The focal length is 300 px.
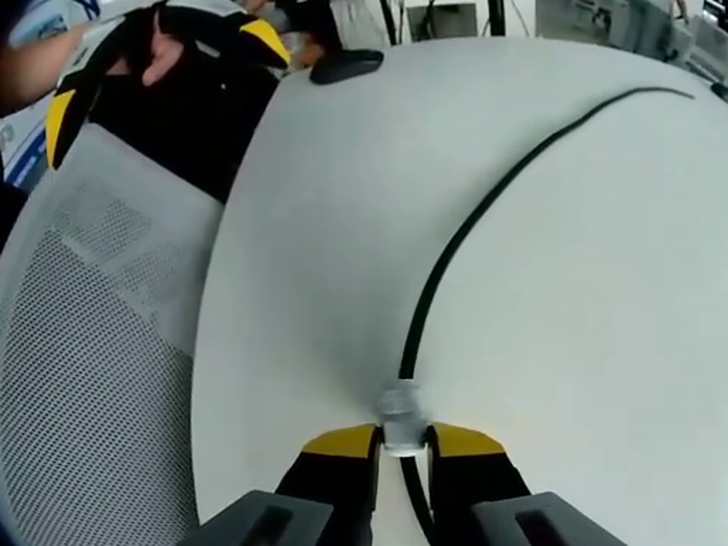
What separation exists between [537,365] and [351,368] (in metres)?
0.091

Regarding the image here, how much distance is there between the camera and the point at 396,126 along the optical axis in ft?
0.785

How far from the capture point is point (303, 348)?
6.12 inches

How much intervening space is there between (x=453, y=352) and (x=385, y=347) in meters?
0.033

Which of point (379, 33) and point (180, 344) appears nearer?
point (180, 344)

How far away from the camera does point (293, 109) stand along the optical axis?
315 mm

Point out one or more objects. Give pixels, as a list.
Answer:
- cable gland (400, 415)

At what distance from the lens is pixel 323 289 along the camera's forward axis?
6.74 inches

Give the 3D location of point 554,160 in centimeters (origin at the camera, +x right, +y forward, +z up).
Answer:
(13.9, 17.8, 8.6)

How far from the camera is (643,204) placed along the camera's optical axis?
0.139m

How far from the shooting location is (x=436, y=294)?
0.495 ft

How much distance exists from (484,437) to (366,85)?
0.355 m

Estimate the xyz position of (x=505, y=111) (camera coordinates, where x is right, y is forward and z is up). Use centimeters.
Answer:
(12.4, 22.1, 14.9)

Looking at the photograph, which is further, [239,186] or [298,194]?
[239,186]

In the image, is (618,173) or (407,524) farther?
(618,173)

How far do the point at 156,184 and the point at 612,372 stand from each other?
357 millimetres

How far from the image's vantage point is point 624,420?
8.8 centimetres

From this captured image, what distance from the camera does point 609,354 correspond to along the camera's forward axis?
10.7 centimetres
